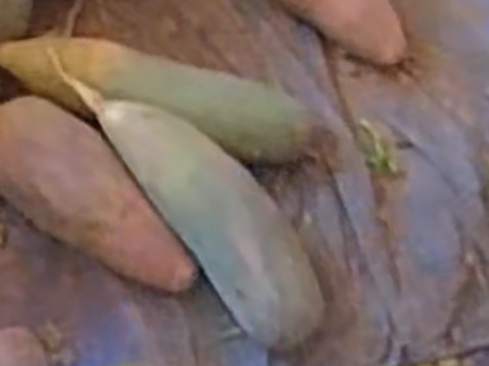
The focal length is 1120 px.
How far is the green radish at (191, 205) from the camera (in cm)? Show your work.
Edge pixels: (59, 62), (262, 346)
Actual size ~ 22.5 cm
Size in pixels = sqrt((262 - 59)**2 + (346 - 62)**2) = 349 px
Distance from the camera = focal length * actual size / size in pixels = 1120 * 22.5 / 349 = 72.2 cm
